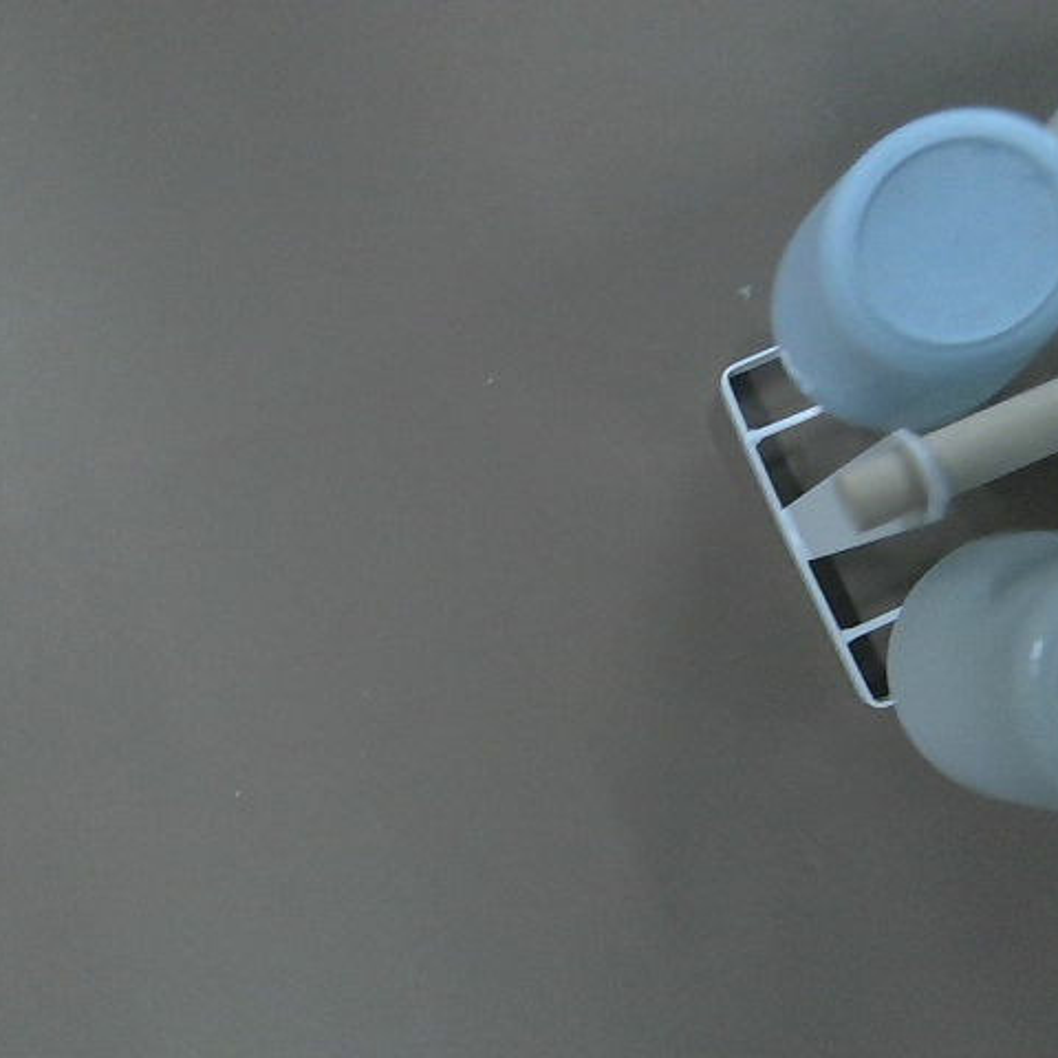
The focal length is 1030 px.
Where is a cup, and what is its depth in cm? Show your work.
Pixel: (940, 263)
Edges: (842, 177), (1028, 363)
Span in the image = sqrt((1028 - 842)^2 + (363 - 177)^2) = 263 px
Actual span: about 5.8 cm
Depth = focal length * actual span / span in the image = 1030 * 5.8 / 263 = 22.7 cm
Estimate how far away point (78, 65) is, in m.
0.435
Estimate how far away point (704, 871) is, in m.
0.372
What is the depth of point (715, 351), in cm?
38.5
